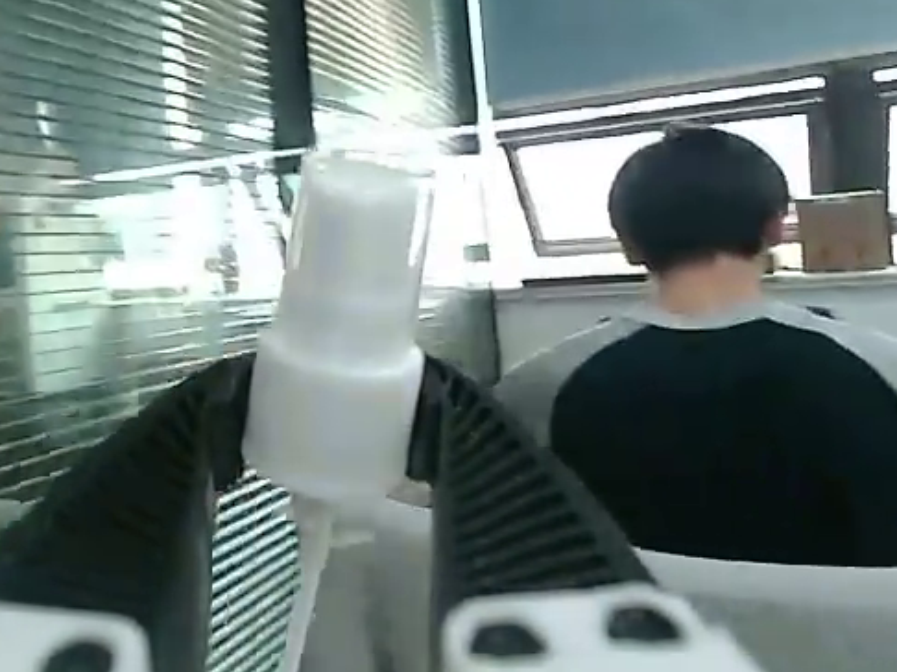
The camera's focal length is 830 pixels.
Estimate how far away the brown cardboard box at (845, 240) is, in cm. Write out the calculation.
Real size: about 15.2 cm
Edges: (841, 195), (848, 270)
Apparent size = sqrt((848 - 841)^2 + (270 - 195)^2) = 75 px
Depth = focal length * real size / apparent size = 830 * 15.2 / 75 = 168.2 cm
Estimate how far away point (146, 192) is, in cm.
93.6
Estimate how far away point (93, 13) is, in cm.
89.0
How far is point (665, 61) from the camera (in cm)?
181.6
